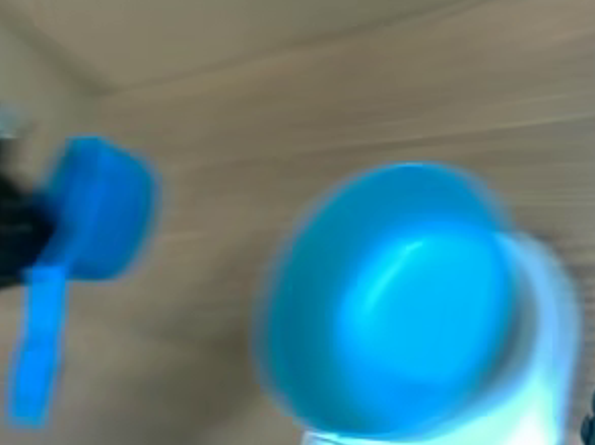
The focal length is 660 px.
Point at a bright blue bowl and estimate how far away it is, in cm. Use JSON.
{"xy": [384, 324], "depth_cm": 43.3}
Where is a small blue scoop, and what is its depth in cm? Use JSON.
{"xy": [100, 194], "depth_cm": 38.2}
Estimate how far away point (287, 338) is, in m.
0.440
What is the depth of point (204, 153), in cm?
76.2
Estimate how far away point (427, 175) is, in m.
0.403
